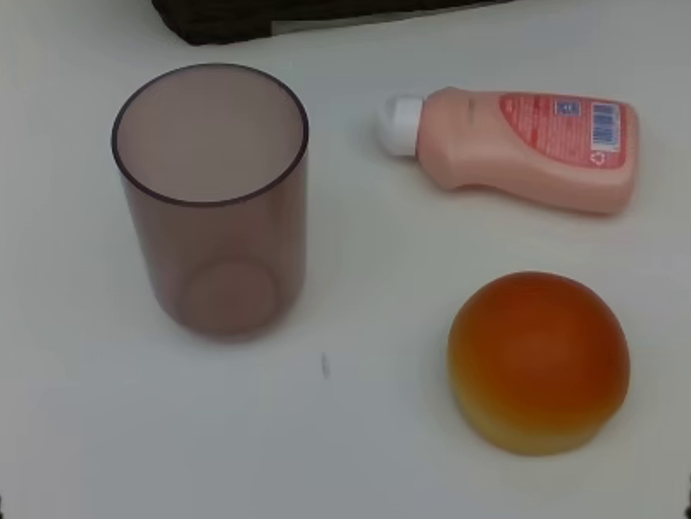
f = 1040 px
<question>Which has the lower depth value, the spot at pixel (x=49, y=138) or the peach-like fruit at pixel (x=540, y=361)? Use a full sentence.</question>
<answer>Between the peach-like fruit at pixel (x=540, y=361) and the spot at pixel (x=49, y=138), the nearer to the camera turns out to be the peach-like fruit at pixel (x=540, y=361).</answer>
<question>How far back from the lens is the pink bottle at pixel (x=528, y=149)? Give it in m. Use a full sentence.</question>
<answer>The pink bottle at pixel (x=528, y=149) lies at roughly 0.452 metres from the camera.</answer>
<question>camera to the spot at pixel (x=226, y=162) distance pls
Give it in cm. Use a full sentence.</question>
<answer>From the viewpoint of this photo, the spot at pixel (x=226, y=162) is 39.0 centimetres away.</answer>
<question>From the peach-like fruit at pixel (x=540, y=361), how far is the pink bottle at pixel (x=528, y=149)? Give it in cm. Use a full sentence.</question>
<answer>The direct distance between the peach-like fruit at pixel (x=540, y=361) and the pink bottle at pixel (x=528, y=149) works out to 11.2 centimetres.</answer>
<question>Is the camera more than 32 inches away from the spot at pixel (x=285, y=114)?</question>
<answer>Nope</answer>
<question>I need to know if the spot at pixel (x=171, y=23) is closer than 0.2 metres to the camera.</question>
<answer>Nope</answer>
